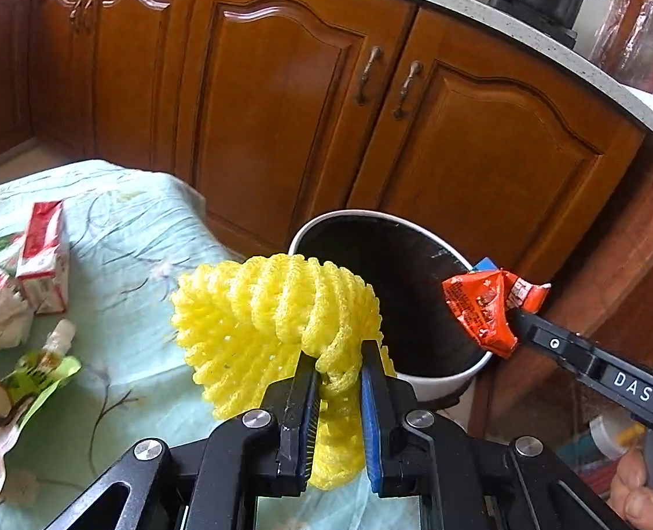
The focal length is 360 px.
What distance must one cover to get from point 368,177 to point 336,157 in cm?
7.3

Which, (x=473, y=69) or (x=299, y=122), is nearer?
(x=473, y=69)

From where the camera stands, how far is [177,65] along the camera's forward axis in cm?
67.4

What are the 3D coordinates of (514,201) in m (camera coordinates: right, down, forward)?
(0.344, -0.117, 0.582)

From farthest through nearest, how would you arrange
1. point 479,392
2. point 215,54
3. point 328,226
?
1. point 479,392
2. point 215,54
3. point 328,226

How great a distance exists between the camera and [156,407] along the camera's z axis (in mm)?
198

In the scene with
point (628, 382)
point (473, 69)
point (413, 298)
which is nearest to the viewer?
point (628, 382)

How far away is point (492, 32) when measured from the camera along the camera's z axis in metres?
0.433

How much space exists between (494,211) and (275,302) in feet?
1.969

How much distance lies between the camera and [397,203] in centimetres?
68.4

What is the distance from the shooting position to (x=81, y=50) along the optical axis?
0.737m

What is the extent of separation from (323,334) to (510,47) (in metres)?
0.571

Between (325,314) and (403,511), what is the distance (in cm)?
16.8

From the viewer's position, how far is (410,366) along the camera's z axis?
385mm

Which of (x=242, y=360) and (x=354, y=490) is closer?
(x=242, y=360)

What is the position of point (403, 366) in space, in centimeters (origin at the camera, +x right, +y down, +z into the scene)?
(8.7, 11.6, 39.0)

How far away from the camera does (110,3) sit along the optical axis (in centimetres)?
62.2

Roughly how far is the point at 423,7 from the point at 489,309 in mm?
517

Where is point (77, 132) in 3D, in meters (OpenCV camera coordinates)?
(-0.848, -0.446, 0.937)

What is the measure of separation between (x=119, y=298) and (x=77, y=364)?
78 millimetres

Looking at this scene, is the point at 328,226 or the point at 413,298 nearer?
the point at 328,226

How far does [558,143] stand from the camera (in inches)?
19.30

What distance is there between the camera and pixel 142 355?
221 millimetres
